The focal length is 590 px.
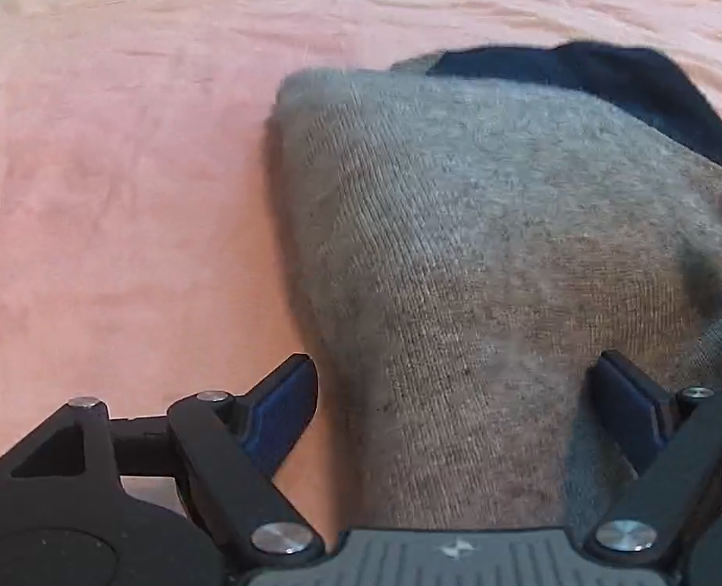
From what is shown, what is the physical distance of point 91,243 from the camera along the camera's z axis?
21.5 centimetres

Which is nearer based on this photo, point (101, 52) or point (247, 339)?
point (247, 339)

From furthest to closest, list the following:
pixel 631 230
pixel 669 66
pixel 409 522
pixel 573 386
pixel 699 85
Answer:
pixel 699 85, pixel 669 66, pixel 631 230, pixel 573 386, pixel 409 522

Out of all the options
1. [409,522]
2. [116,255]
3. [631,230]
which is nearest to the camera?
[409,522]

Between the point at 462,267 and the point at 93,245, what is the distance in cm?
14.9

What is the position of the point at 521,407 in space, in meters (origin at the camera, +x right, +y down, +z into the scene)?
(0.036, 0.026, 0.128)

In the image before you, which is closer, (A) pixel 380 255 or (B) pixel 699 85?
(A) pixel 380 255

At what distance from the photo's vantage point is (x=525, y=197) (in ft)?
0.533

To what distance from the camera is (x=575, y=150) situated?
0.598ft

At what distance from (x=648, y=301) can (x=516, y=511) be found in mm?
73

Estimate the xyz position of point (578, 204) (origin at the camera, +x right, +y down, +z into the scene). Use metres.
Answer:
(0.064, -0.026, 0.164)

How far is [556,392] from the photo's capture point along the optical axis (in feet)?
0.433

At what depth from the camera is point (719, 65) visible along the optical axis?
35.2 cm

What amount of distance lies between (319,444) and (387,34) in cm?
31.9

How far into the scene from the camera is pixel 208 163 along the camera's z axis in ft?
0.838

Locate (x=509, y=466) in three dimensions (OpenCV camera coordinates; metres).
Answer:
(0.031, 0.038, 0.119)

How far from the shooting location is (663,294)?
15.0 cm

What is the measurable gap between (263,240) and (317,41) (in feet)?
0.708

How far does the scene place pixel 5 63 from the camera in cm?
36.6

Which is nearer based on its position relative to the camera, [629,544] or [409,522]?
[629,544]

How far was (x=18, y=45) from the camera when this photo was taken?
1.299 feet

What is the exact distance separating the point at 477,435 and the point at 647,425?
0.036m

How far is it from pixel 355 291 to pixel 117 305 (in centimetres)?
9.5
